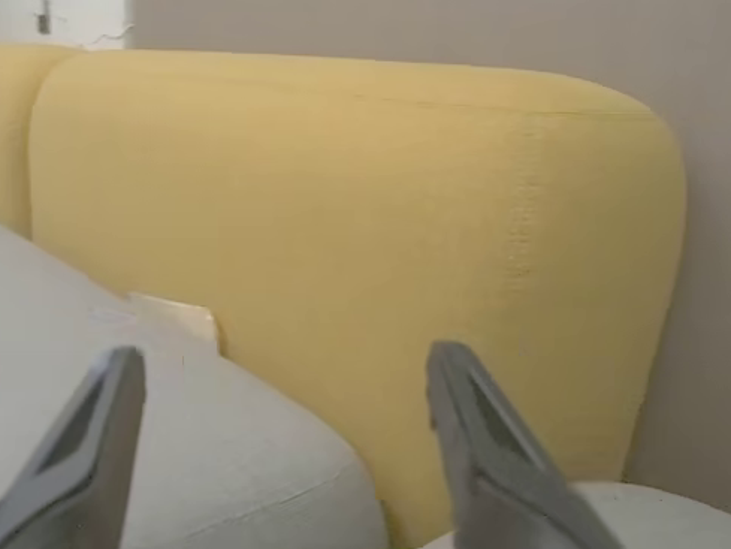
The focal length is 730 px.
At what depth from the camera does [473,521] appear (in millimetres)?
85

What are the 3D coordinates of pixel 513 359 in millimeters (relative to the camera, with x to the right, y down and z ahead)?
(126, 74, 648)

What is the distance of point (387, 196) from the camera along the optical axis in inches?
27.29

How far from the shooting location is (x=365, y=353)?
72.4 cm

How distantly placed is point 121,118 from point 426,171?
611mm

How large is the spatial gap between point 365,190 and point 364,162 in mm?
28

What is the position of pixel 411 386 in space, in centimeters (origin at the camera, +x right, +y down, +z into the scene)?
(4.2, 10.5, 68.5)

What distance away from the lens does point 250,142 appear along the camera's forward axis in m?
0.85

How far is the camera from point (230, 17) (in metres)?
1.39

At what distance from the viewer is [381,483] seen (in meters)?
0.72

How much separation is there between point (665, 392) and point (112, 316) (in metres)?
0.65

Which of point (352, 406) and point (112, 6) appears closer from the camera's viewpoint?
point (352, 406)

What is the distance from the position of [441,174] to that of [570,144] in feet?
0.35

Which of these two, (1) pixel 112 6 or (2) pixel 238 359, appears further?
(1) pixel 112 6

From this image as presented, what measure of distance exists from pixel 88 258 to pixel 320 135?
2.029 ft

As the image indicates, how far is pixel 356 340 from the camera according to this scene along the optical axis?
0.73 metres

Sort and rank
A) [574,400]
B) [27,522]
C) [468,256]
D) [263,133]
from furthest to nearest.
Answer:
[263,133]
[574,400]
[468,256]
[27,522]

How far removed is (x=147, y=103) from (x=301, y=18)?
0.34m

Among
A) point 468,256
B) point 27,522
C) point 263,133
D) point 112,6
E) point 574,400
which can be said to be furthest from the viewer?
point 112,6

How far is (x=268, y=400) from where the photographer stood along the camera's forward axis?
724 millimetres

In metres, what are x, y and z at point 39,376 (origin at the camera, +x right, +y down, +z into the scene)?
(-0.309, 0.096, 0.660)

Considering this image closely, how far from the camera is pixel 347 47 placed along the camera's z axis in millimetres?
1168
